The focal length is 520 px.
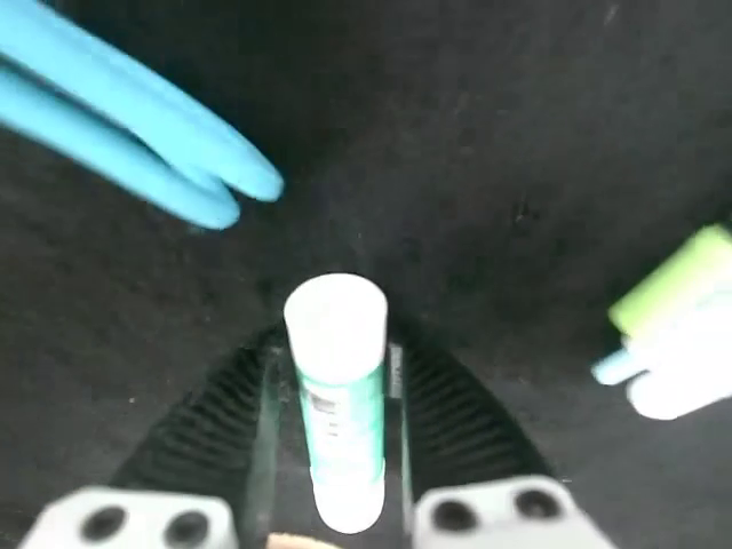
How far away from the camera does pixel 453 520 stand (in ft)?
0.250

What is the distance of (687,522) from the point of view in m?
0.157

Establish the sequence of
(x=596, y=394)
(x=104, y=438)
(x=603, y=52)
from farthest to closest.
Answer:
1. (x=104, y=438)
2. (x=596, y=394)
3. (x=603, y=52)

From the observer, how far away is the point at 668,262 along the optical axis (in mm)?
105

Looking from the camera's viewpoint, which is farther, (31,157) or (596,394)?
(596,394)

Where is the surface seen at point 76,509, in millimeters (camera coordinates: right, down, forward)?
(-41, 35, 75)

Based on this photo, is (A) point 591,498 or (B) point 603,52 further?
(A) point 591,498

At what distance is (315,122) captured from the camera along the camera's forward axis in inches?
3.78

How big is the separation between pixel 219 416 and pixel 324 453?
0.136 feet

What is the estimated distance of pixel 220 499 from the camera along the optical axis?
80mm

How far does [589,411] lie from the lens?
0.133 m

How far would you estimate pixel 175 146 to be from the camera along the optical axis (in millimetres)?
89

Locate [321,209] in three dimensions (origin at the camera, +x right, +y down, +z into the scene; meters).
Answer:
(-0.008, -0.012, 0.107)

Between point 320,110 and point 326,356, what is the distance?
0.052 metres

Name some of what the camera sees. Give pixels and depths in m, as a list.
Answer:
- glue stick [335, 315]: 0.113 m

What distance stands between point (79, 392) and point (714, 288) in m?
0.163

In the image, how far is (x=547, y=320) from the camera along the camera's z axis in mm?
118
